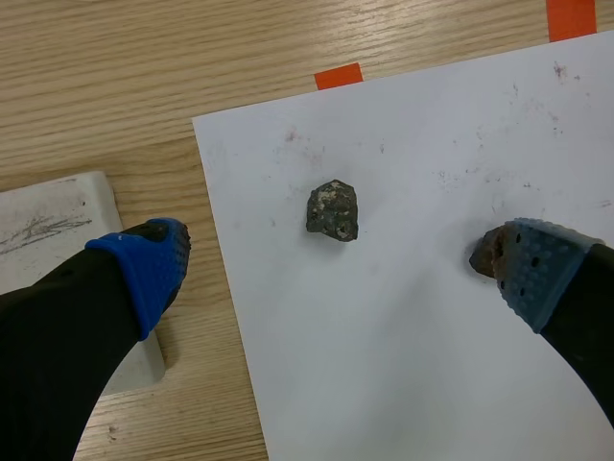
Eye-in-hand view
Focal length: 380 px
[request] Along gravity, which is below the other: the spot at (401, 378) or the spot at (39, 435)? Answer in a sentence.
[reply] The spot at (401, 378) is lower.
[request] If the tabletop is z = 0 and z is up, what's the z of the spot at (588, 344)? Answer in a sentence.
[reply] It's 9.7 centimeters up.
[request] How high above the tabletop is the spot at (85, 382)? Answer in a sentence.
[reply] Its height is 10.5 centimeters.
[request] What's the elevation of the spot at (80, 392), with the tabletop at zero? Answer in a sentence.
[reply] It's 10.6 centimeters up.
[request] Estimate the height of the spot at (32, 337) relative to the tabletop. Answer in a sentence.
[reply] Its height is 11.5 centimeters.
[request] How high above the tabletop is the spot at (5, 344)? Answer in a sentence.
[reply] It's 12.0 centimeters up.
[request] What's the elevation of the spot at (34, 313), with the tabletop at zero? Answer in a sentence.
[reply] Its height is 11.4 centimeters.
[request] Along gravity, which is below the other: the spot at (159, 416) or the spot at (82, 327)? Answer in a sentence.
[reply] The spot at (159, 416) is lower.
